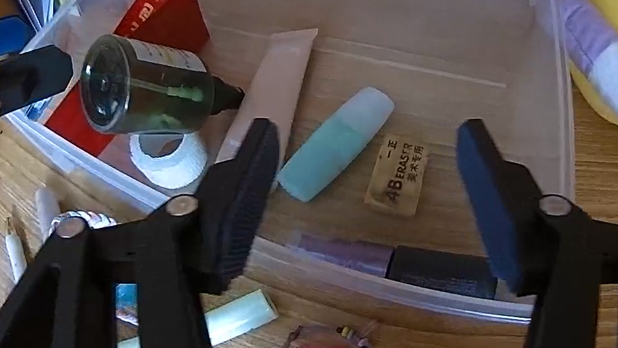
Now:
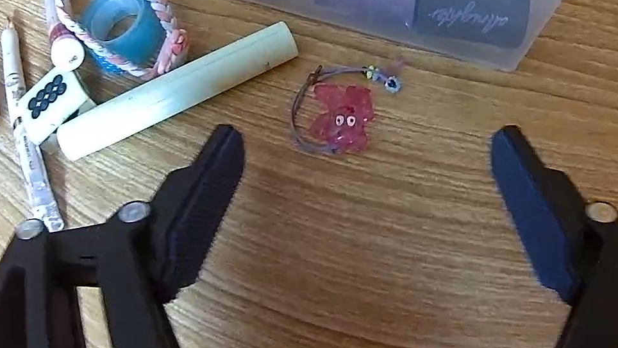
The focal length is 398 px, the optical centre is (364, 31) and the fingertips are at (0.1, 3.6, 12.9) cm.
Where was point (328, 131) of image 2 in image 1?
out of view
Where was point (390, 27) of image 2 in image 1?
[363, 281]
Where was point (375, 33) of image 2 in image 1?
[350, 287]
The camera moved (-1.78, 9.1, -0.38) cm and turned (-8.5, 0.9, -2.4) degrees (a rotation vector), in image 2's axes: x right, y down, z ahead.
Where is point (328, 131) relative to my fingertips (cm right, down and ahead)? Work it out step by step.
Same point in image 1: out of view, so can't triangulate
Depth ≈ 13.7 cm
Right of the camera = (x − centre x) × depth ÷ focal length = (328 − 364) × 13.7 ÷ 398 = -1.2 cm
Down from the camera = (y − centre y) × depth ÷ focal length = (131 − 31) × 13.7 ÷ 398 = 3.4 cm
From the fingertips = (right, down, depth) − fingertips = (-1.2, 3.4, 13.7) − (0.1, 3.6, 12.9) = (-1.3, -0.2, 0.8) cm
Between the fingers? maybe
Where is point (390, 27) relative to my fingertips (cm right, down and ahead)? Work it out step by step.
Same point in image 1: (363, 281)
Lens distortion: too large to triangulate
Depth ≈ 15.9 cm
Right of the camera = (x − centre x) × depth ÷ focal length = (390 − 364) × 15.9 ÷ 398 = 1.0 cm
Down from the camera = (y − centre y) × depth ÷ focal length = (27 − 31) × 15.9 ÷ 398 = -0.2 cm
From the fingertips = (right, down, depth) − fingertips = (1.0, -0.2, 15.9) − (0.1, 3.6, 12.9) = (0.9, -3.8, 3.0) cm
Between the fingers? no
